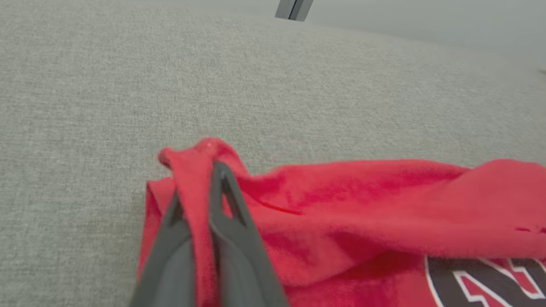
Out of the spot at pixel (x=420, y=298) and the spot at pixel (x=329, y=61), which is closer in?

the spot at pixel (x=420, y=298)

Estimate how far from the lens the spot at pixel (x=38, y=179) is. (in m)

Roughly 0.144 meters.

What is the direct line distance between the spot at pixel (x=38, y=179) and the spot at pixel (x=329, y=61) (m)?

The distance is about 0.249 meters.

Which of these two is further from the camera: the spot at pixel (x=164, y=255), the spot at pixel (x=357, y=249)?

The spot at pixel (x=357, y=249) is farther.

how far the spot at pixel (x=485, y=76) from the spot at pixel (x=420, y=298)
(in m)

My estimate is 0.317 meters.

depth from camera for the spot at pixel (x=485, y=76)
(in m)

It's about 0.402 meters away.

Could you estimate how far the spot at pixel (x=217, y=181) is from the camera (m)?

About 0.092 meters from the camera.

